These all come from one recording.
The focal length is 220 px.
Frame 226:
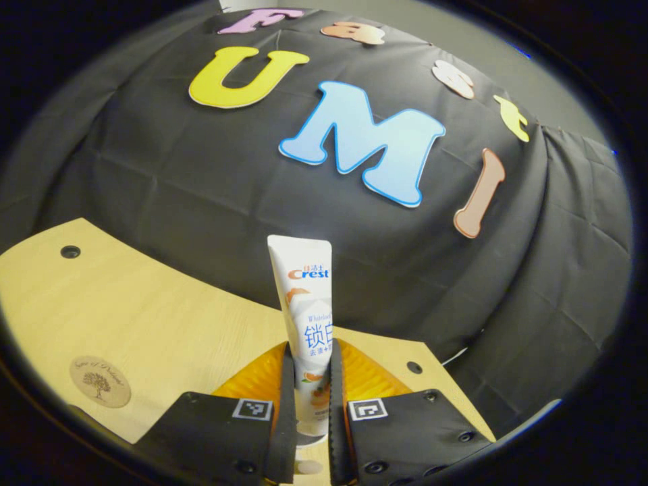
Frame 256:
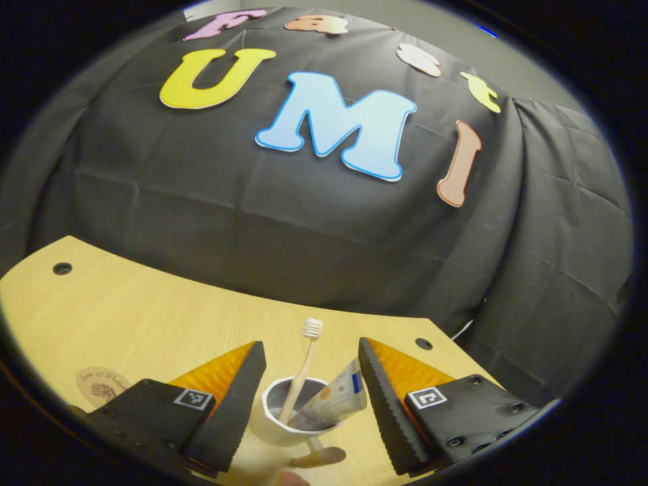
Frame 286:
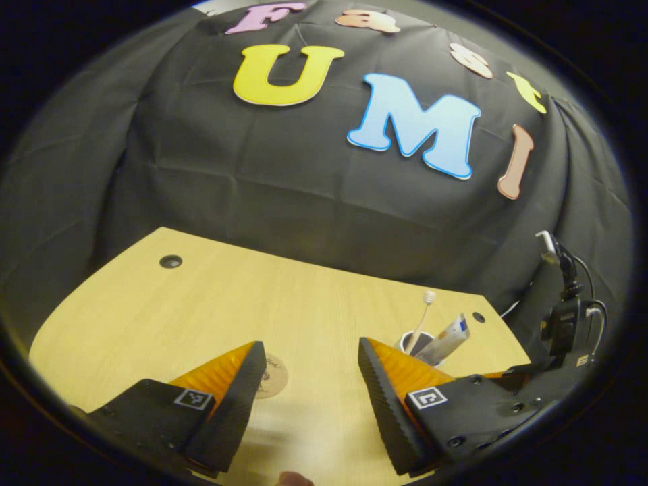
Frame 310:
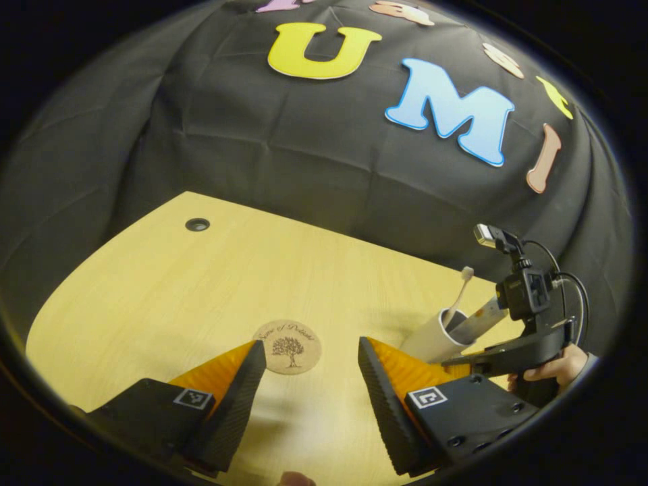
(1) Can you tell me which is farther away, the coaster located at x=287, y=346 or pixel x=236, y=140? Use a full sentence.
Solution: Of the coaster located at x=287, y=346 and pixel x=236, y=140, the more distant from the viewpoint is pixel x=236, y=140.
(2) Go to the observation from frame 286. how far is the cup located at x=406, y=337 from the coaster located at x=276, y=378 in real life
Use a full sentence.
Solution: The Euclidean distance from the coaster located at x=276, y=378 to the cup located at x=406, y=337 measures 22.0 cm.
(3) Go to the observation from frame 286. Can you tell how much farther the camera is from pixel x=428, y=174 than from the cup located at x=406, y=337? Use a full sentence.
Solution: The range offset of pixel x=428, y=174 beyond the cup located at x=406, y=337 is 28.2 cm.
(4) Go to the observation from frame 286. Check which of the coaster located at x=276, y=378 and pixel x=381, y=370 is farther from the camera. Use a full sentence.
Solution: Given the coaster located at x=276, y=378 and pixel x=381, y=370, the farther one from the lens is the coaster located at x=276, y=378.
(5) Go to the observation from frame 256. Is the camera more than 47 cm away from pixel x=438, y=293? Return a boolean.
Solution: True
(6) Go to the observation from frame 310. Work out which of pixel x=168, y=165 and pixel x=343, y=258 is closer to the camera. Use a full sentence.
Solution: Weighing pixel x=168, y=165 against pixel x=343, y=258 for camera distance, the nearer is pixel x=343, y=258.
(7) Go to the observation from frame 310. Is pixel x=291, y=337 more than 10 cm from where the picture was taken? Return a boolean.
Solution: True
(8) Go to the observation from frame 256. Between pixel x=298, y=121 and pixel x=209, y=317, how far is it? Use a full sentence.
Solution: The segment joining pixel x=209, y=317 and pixel x=298, y=121 has a length of 58.8 cm.
